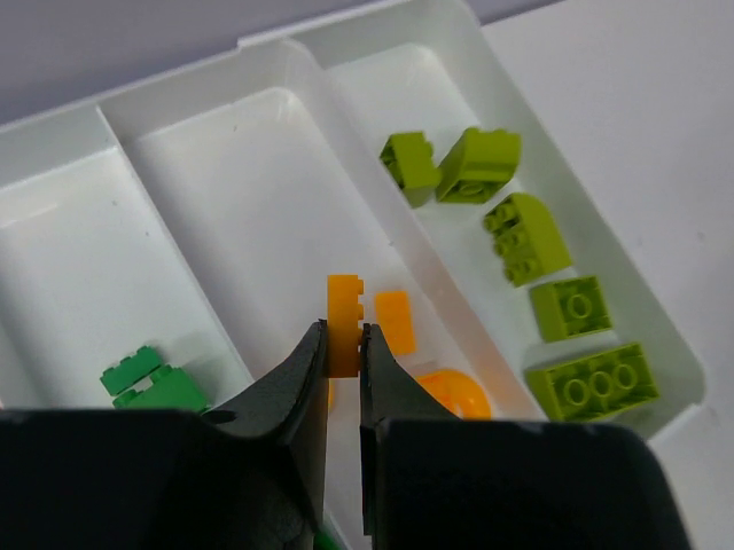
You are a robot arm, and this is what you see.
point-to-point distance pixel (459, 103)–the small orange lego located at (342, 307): 202 millimetres.
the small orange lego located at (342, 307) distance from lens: 141 millimetres.
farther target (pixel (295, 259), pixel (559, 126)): Pixel (559, 126).
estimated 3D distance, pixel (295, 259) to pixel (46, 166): 127 millimetres.
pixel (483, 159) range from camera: 230 millimetres.
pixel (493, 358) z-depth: 216 millimetres.
